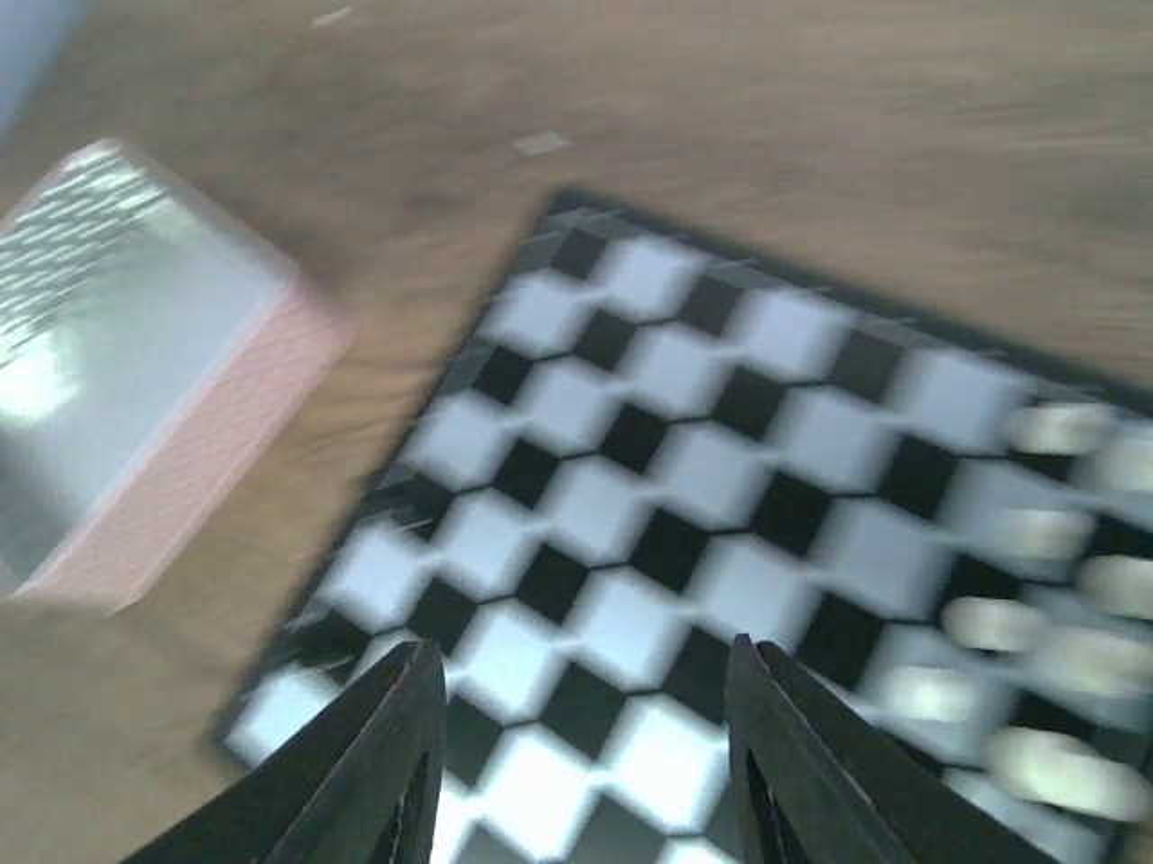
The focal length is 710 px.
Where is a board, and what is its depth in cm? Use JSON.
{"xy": [687, 441], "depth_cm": 26.6}
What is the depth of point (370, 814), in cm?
7.1
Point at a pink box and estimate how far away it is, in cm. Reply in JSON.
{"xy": [166, 341], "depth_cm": 36.4}
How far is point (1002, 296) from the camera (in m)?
0.272
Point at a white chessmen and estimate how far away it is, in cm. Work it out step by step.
Location: (1042, 765)
Edges: (1061, 808), (1078, 741)
Apparent span = √((1078 - 1061)² + (808 - 741)²) = 69 px
Actual span ≈ 2.0 cm
Distance = focal length · actual span / apparent span = 710 · 2.0 / 69 = 20.6 cm
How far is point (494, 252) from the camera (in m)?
0.337
